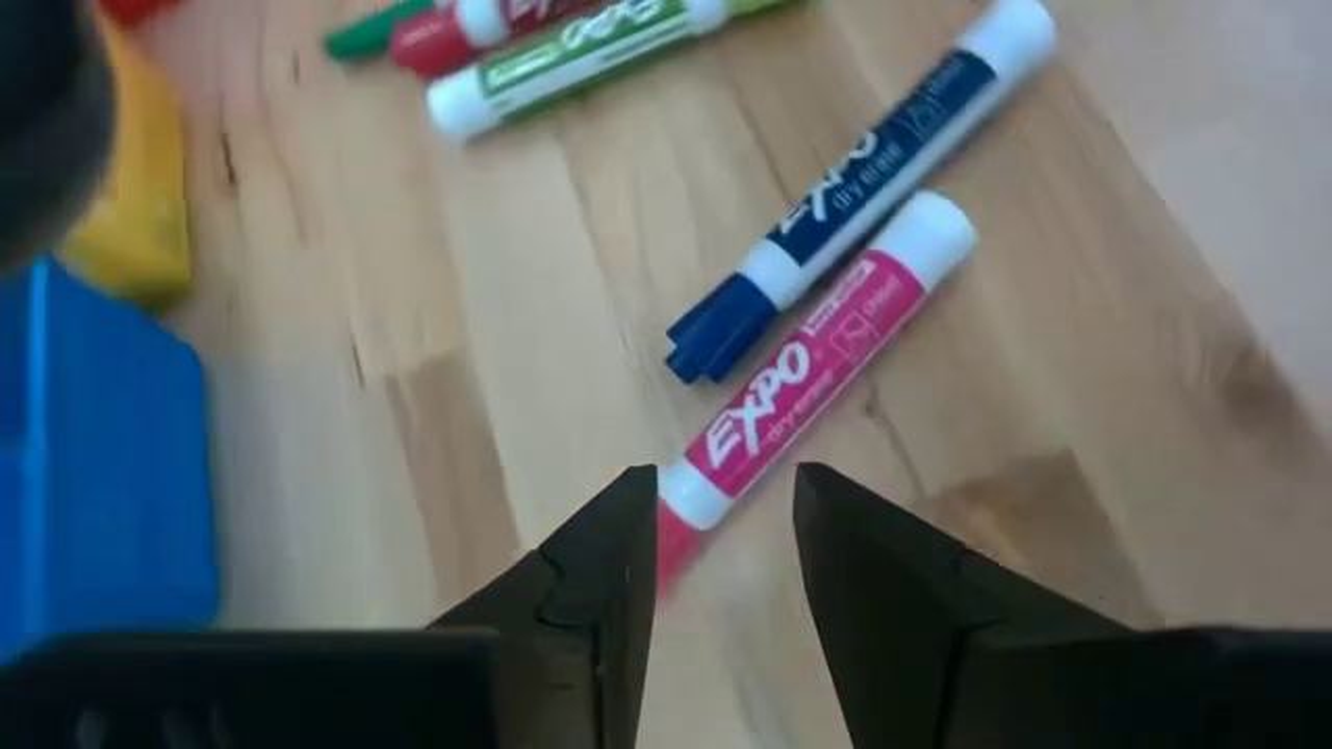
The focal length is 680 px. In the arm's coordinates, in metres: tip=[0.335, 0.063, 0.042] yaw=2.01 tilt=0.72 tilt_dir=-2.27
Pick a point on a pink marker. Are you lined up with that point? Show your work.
Pink marker: at (810, 385)
Where the gripper would land if it went straight down: (794, 525)
Error right in the picture ≈ 0.008 m
Error up in the picture ≈ 0.028 m
Picture right, in the arm's axes = (cos(yaw), sin(yaw)) = (cos(2.01), sin(2.01)) = (-0.425, 0.905)
Picture up, in the arm's axes = (-sin(yaw), cos(yaw)) = (-0.905, -0.425)
Move = error right × picture right + error up × picture up = 0.008 × (-0.425, 0.905) + 0.028 × (-0.905, -0.425) = (-0.029, -0.005) m
New position = tip + move = (0.335, 0.063) + (-0.029, -0.005) = (0.306, 0.058) m
Length of the move = √((-0.029)² + (-0.005)²) = 0.029 m
Lined up (within 0.02 m)? 0.029 ≥ 0.02, so no
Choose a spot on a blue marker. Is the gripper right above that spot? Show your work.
Blue marker: at (875, 177)
Where the gripper would land if it went straight down: (794, 525)
Error right in the picture ≈ 0.025 m
Error up in the picture ≈ 0.078 m
Picture right, in the arm's axes = (cos(yaw), sin(yaw)) = (cos(2.01), sin(2.01)) = (-0.425, 0.905)
Picture up, in the arm's axes = (-sin(yaw), cos(yaw)) = (-0.905, -0.425)
Move = error right × picture right + error up × picture up = 0.025 × (-0.425, 0.905) + 0.078 × (-0.905, -0.425) = (-0.081, -0.011) m
New position = tip + move = (0.335, 0.063) + (-0.081, -0.011) = (0.254, 0.052) m
Length of the move = √((-0.081)² + (-0.011)²) = 0.082 m
Lined up (within 0.02 m)? 0.082 ≥ 0.02, so no
